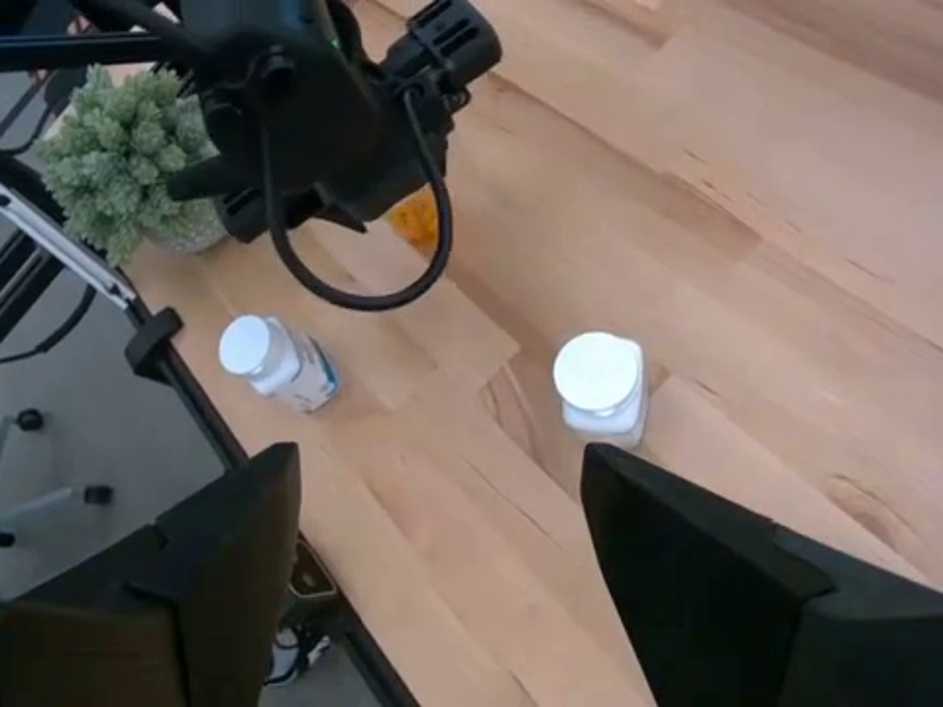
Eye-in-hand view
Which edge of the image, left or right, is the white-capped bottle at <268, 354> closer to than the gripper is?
Left.
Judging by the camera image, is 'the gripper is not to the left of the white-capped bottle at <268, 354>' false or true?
True.
